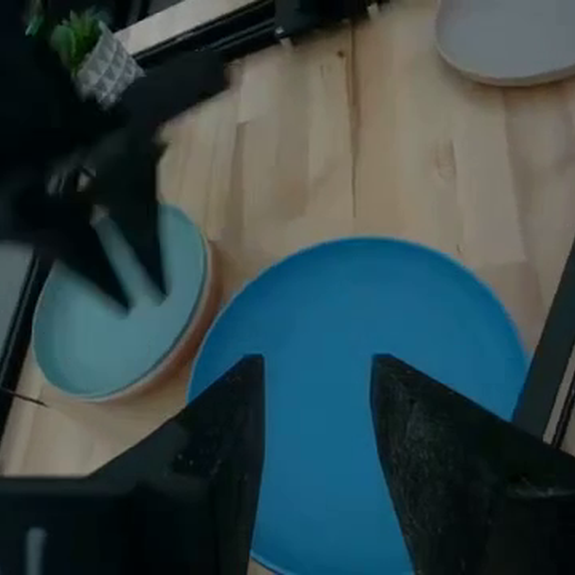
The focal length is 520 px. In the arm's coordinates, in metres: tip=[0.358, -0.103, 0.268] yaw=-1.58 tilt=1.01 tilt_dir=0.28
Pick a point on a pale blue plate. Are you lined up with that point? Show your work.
Pale blue plate: pixel (109, 326)
Where the gripper would land if it went straight down: (478, 550)
Offset right in the picture ≈ -0.270 m
Offset up in the picture ≈ 0.189 m
Picture right, in the arm's axes = (cos(yaw), sin(yaw)) = (cos(-1.58), sin(-1.58)) = (-0.009, -1.000)
Picture up, in the arm's axes = (-sin(yaw), cos(yaw)) = (1.000, -0.009)
Move = offset right · picture right + offset up · picture up = -0.270 · (-0.009, -1.000) + 0.189 · (1.000, -0.009) = (0.191, 0.268) m
New position = tip + move = (0.358, -0.103) + (0.191, 0.268) = (0.549, 0.165) m
Length of the move = √(0.191² + 0.268²) = 0.329 m
Lined up (within 0.02 m)? 0.329 ≥ 0.02, so no
